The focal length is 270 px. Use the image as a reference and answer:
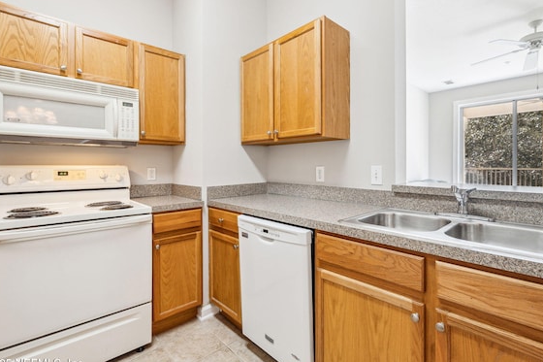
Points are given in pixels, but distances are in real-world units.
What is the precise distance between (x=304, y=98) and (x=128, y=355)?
78.4 inches

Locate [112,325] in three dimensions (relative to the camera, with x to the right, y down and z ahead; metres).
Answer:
(-0.94, 0.86, 1.70)

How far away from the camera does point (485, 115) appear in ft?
15.6

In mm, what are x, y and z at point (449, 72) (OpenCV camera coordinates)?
(2971, -1812, 4336)

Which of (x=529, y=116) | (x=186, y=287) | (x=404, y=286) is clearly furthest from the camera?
(x=529, y=116)

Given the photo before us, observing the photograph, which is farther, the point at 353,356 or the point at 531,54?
the point at 531,54

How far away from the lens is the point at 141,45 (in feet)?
6.99

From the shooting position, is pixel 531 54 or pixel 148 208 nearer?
pixel 148 208

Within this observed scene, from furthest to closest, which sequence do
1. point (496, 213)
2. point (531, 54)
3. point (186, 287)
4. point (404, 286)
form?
1. point (531, 54)
2. point (186, 287)
3. point (496, 213)
4. point (404, 286)

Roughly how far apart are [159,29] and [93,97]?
3.28ft

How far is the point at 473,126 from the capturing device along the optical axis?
4931 mm

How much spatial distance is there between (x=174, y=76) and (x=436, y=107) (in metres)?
5.34

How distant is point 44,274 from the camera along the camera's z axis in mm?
1495

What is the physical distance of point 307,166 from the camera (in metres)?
2.24

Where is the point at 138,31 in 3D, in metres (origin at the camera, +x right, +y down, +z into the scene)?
(-1.14, -1.28, 2.37)

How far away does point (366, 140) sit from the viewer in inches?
72.2

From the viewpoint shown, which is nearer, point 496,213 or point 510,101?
point 496,213

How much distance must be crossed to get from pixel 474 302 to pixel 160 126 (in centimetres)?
224

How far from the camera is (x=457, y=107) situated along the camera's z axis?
512 centimetres

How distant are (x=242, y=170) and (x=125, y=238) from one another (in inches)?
41.0

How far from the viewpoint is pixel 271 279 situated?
1541 mm

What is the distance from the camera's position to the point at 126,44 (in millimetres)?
2078

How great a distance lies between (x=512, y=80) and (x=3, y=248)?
6641mm
